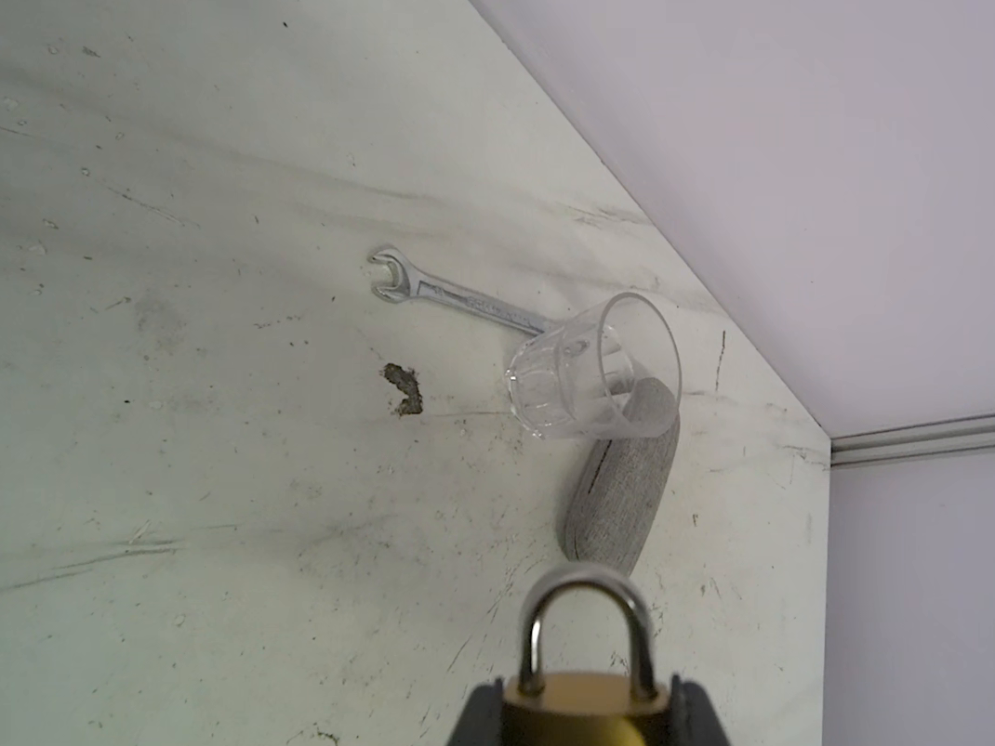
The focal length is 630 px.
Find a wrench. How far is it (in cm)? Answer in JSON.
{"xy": [411, 286], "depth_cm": 36.7}
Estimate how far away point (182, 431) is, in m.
0.271
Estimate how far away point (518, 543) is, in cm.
39.8
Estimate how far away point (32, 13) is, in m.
0.258
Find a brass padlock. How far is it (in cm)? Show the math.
Pixel: (584, 723)
Edges: (503, 727), (665, 724)
Apparent span = sqrt((665 - 503)^2 + (727 - 724)^2) = 162 px
Real span: about 2.2 cm
Depth = focal length * real span / apparent span = 630 * 2.2 / 162 = 8.6 cm
